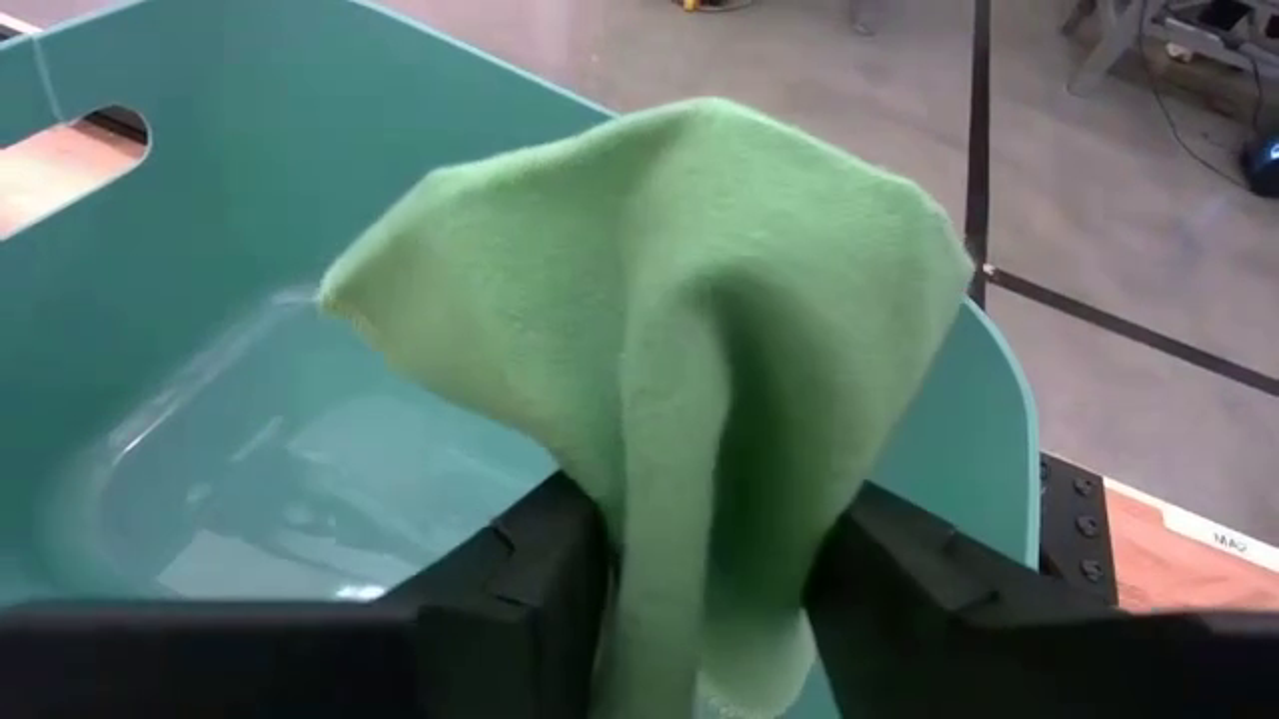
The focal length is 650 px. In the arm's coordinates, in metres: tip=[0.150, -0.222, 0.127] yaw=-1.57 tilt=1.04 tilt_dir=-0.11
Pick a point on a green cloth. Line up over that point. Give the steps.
Green cloth: pixel (664, 286)
Going straight down, the gripper lands at: (702, 473)
Offset right in the image ≈ -0.016 m
Offset up in the image ≈ -0.001 m
Image right, in the arm's axes = (cos(yaw), sin(yaw)) = (cos(-1.57), sin(-1.57)) = (0.001, -1.000)
Image up, in the arm's axes = (-sin(yaw), cos(yaw)) = (1.000, 0.001)
Move = offset right × image right + offset up × image up = -0.016 × (0.001, -1.000) + (-0.001) × (1.000, 0.001) = (-0.001, 0.016) m
Goal = tip + move = (0.150, -0.222) + (-0.001, 0.016) = (0.149, -0.206) m
Distance to move = √((-0.001)² + 0.016²) = 0.016 m
Lined up before moving (within 0.02 m)? 0.016 < 0.02, so yes
